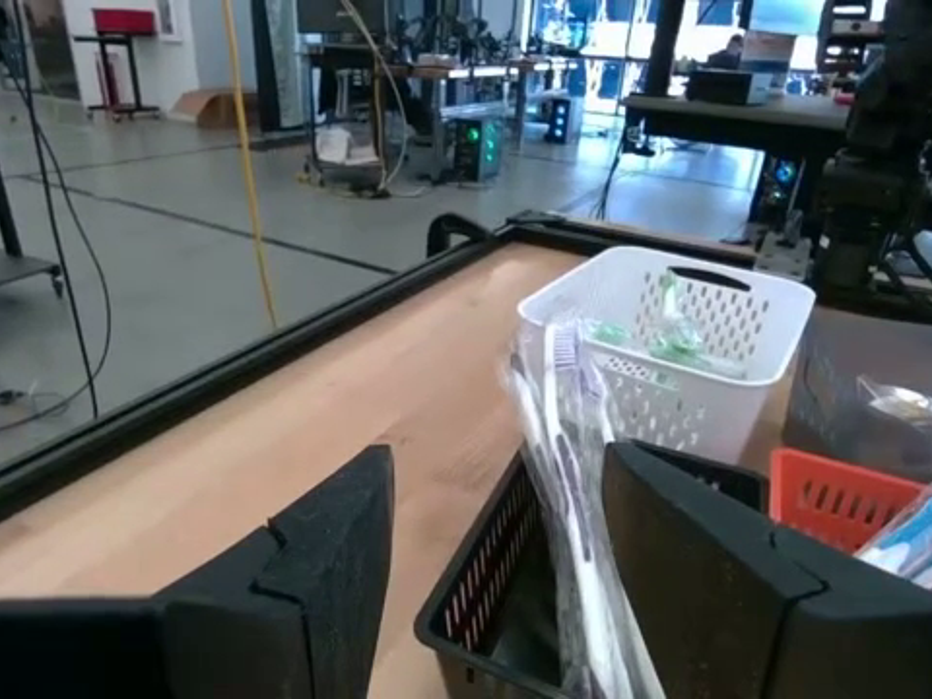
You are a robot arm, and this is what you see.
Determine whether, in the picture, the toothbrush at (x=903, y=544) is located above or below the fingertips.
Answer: below
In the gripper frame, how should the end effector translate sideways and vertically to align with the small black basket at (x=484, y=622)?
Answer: right by 0.4 inches / down by 5.3 inches
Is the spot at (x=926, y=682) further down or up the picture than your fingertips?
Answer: down
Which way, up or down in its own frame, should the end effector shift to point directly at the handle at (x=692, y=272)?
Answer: down
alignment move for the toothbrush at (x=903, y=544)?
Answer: right by 7.2 inches / down by 4.2 inches
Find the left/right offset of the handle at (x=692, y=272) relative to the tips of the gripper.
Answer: right by 7.2 inches
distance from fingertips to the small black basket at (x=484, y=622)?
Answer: ~6.9 inches
